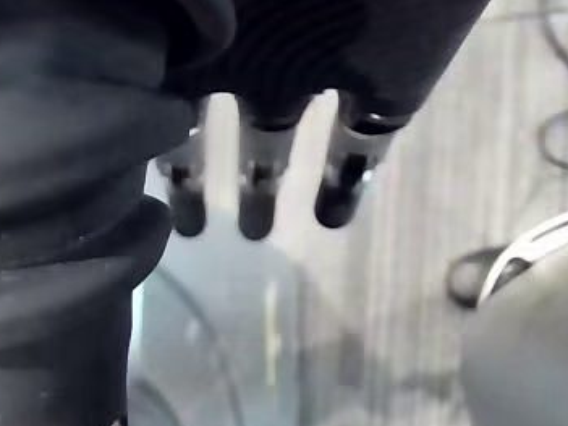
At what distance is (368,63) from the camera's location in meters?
0.103

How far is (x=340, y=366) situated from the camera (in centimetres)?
58.7

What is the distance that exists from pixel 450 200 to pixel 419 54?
505 mm

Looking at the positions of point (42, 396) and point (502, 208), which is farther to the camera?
point (502, 208)

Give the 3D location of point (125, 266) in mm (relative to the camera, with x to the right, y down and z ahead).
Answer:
(-20, 7, 60)

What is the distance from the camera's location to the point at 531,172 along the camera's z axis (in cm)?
56.3

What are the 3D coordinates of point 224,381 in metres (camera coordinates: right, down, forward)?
(-0.042, 0.117, 0.326)

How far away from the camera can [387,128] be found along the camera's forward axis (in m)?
0.148

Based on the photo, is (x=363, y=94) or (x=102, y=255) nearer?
(x=102, y=255)

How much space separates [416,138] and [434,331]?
22.5 centimetres

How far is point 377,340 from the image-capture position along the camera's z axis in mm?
580

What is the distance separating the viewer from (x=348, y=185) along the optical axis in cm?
17.9

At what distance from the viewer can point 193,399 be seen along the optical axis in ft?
0.931

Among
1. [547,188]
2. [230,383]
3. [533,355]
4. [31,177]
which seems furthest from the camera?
[547,188]

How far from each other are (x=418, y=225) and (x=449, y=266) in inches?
2.28

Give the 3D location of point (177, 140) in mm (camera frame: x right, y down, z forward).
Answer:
(-14, -9, 66)

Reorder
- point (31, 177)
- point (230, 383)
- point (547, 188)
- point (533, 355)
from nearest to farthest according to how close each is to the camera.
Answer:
point (31, 177) → point (533, 355) → point (230, 383) → point (547, 188)

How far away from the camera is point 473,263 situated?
0.565 meters

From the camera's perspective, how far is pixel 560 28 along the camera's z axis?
57.5 centimetres

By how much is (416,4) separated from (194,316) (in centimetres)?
24.7

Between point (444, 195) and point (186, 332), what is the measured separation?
0.393m

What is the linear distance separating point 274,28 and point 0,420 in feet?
0.234

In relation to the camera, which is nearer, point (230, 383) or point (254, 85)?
point (254, 85)
